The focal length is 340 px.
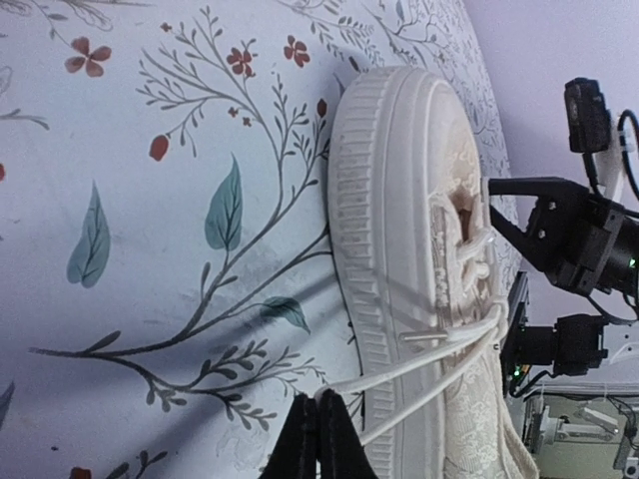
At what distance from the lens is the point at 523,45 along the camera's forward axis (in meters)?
0.491

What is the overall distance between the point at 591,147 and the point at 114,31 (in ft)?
0.870

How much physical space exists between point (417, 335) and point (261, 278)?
6.5cm

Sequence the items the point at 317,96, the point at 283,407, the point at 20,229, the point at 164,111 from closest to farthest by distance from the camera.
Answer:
the point at 20,229 < the point at 164,111 < the point at 283,407 < the point at 317,96

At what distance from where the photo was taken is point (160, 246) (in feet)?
0.296

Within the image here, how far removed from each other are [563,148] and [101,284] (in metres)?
0.694

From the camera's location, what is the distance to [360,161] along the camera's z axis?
0.430 feet

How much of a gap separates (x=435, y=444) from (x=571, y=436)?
1442 mm

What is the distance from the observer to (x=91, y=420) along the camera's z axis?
0.222ft

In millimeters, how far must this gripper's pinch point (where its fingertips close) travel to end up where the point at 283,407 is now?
31

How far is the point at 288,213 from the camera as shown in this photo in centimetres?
12.9

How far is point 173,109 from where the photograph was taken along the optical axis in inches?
3.74

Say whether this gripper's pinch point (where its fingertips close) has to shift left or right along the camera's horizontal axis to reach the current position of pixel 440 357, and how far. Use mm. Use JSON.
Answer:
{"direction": "right", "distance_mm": 48}

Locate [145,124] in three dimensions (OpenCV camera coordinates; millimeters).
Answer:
(-50, -32, 88)

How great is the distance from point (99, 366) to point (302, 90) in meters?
0.130

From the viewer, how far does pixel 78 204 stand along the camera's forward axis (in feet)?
0.239

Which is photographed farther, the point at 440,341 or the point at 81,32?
the point at 440,341

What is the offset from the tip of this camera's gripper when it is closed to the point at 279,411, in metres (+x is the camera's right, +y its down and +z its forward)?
(-0.014, 0.015, 0.023)

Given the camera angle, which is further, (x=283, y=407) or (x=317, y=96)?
(x=317, y=96)

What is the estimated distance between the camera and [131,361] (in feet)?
0.261

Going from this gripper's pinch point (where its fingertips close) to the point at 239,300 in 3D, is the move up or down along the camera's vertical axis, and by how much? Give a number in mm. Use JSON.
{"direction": "up", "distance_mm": 30}

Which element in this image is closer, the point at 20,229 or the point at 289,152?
the point at 20,229

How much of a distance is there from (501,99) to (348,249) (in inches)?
23.39

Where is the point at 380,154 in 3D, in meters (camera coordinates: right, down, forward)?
(0.025, -0.031, 0.128)

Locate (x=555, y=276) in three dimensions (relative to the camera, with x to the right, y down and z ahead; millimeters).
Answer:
(157, 27, 184)

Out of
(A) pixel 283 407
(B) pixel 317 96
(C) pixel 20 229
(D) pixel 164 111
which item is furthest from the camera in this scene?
(B) pixel 317 96

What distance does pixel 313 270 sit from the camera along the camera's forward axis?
5.38 inches
